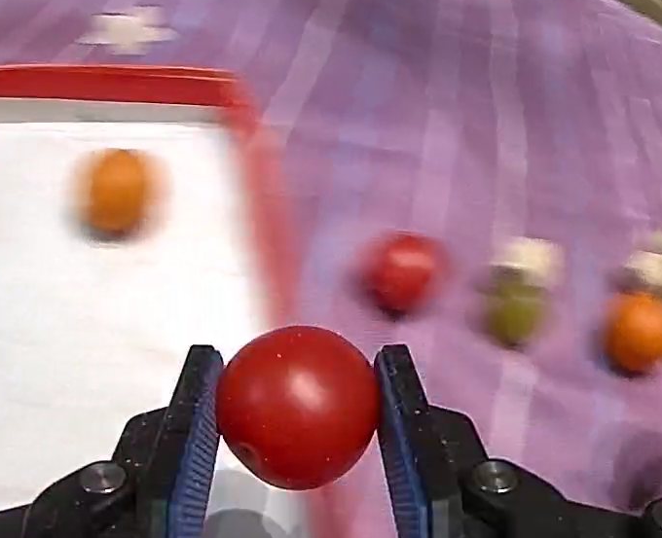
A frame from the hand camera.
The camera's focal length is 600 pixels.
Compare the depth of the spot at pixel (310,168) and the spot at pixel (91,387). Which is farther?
The spot at pixel (310,168)
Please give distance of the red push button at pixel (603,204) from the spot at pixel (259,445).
Red push button not visible
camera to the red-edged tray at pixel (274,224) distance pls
21.9 cm
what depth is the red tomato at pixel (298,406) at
10.5 cm
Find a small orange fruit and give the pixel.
(120,190)
